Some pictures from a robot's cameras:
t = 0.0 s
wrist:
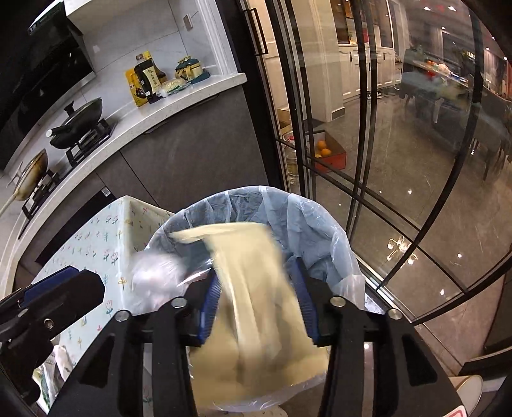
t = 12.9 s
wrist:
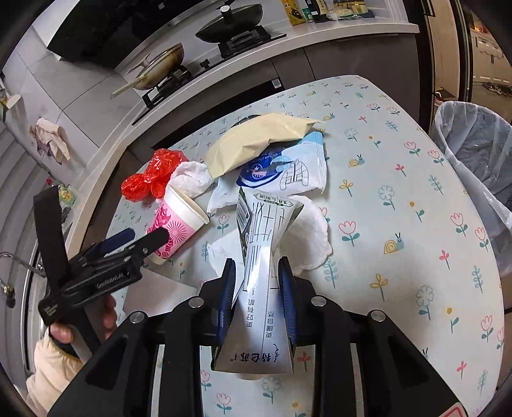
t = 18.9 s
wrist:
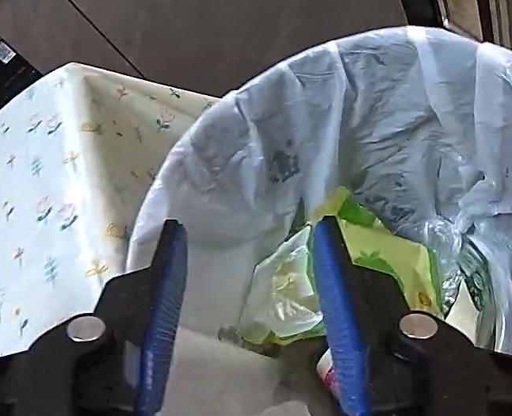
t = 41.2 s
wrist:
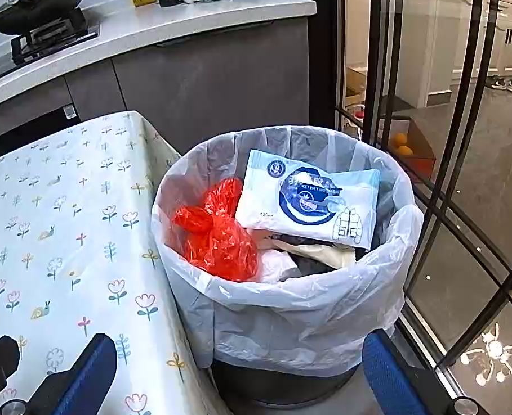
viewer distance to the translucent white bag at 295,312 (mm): 228
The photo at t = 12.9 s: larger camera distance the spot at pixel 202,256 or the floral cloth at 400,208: spot at pixel 202,256
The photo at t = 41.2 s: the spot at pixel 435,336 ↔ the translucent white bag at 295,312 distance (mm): 829
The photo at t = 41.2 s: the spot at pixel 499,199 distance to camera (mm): 541
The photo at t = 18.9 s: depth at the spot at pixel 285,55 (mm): 911
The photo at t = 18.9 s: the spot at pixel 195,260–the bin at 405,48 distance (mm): 173
